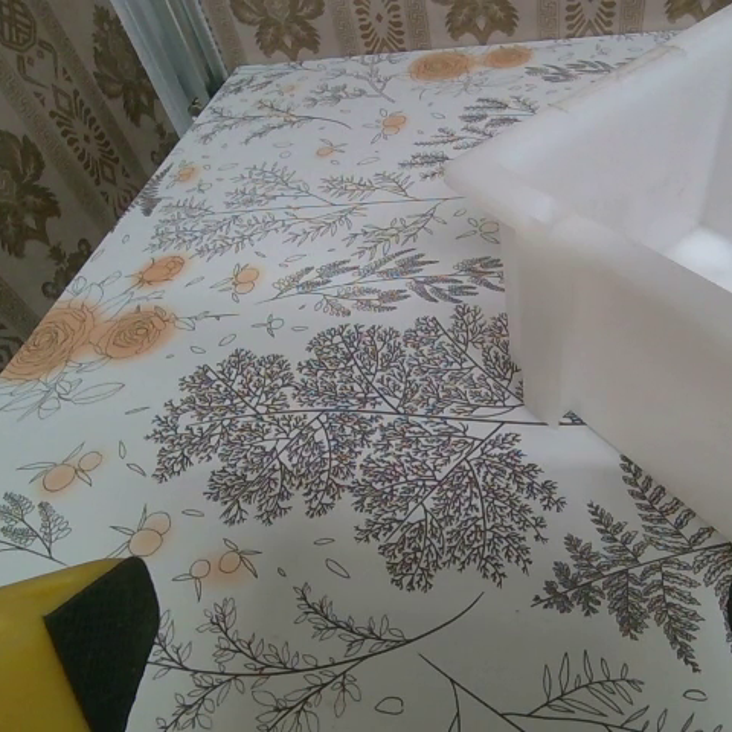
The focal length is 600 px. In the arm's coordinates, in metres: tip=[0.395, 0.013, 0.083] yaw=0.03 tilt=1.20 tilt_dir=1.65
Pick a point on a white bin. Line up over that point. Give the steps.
White bin: at (703, 212)
Going straight down, the gripper lands at: (477, 694)
Offset right in the image ≈ 0.099 m
Offset up in the image ≈ 0.159 m
Image right, in the arm's axes = (cos(yaw), sin(yaw)) = (cos(0.03), sin(0.03)) = (1.000, 0.030)
Image up, in the arm's axes = (-sin(yaw), cos(yaw)) = (-0.030, 1.000)
Move = offset right × image right + offset up × image up = 0.099 × (1.000, 0.030) + 0.159 × (-0.030, 1.000) = (0.094, 0.162) m
New position = tip + move = (0.395, 0.013) + (0.094, 0.162) = (0.489, 0.175) m
Distance to move = √(0.094² + 0.162²) = 0.187 m
Already lined up (within 0.02 m)? 0.187 ≥ 0.02, so no
